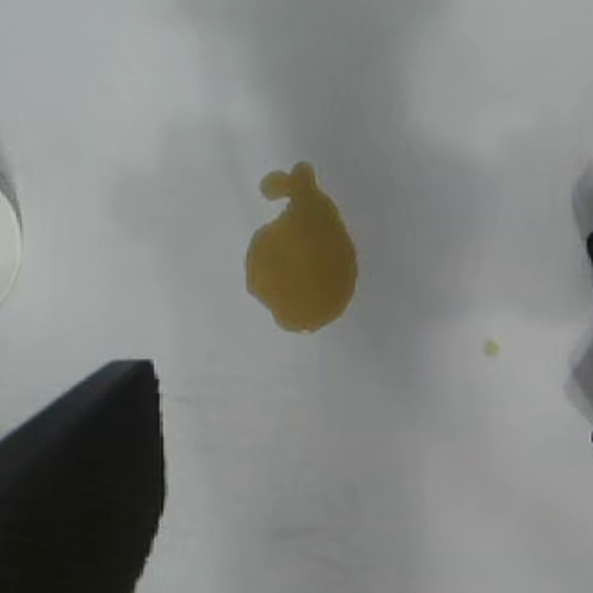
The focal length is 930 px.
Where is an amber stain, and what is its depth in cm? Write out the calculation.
Position in the image: (303, 254)
Edges: (301, 164), (301, 330)
Size in pixels = 330 − 164 = 166 px
Physical size ≈ 5.8 cm
Depth = focal length × physical size ÷ size in pixels = 930 × 5.8 ÷ 166 = 32.5 cm
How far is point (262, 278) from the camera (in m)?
0.327
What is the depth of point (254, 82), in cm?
33.3
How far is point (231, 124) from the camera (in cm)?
33.5
